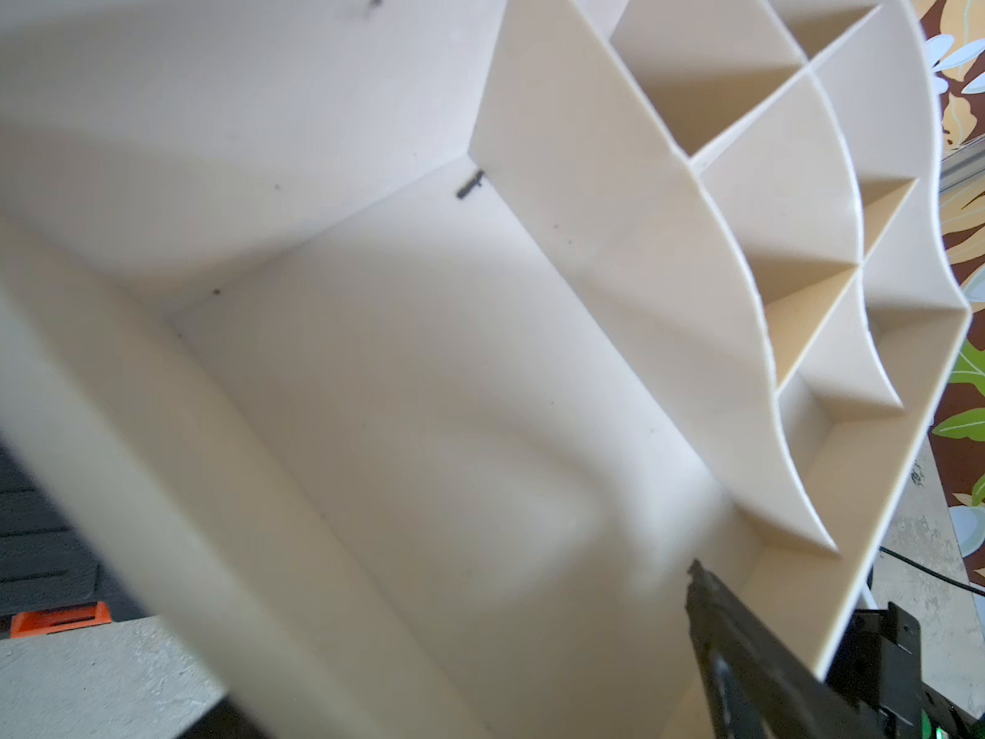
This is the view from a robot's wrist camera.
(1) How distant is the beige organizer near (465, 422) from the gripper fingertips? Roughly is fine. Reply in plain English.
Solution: The gap between the jaw tips and the beige organizer near (465, 422) is about 4 cm.
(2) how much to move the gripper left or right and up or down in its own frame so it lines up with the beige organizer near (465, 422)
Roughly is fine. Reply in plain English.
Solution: To line the gripper up with the beige organizer near (465, 422) in its own frame, it should move 2 cm left and 3 cm up.
